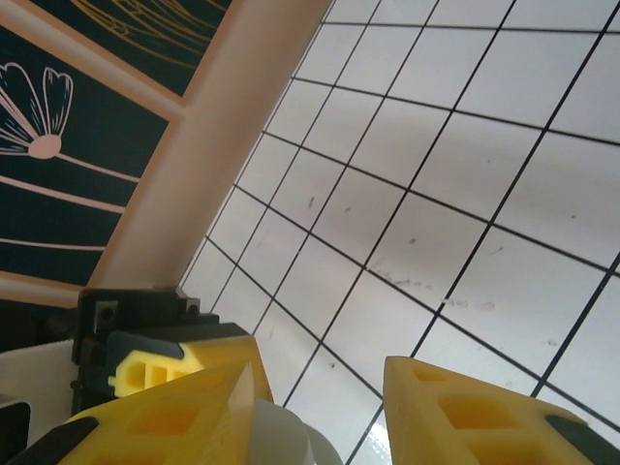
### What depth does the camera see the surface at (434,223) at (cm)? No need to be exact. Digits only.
40

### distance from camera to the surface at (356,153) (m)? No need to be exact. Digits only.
0.49

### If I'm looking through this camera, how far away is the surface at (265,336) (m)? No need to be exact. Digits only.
0.50

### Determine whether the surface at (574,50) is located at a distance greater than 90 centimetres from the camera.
No

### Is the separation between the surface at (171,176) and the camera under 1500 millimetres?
Yes

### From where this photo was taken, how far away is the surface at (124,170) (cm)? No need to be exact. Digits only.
60

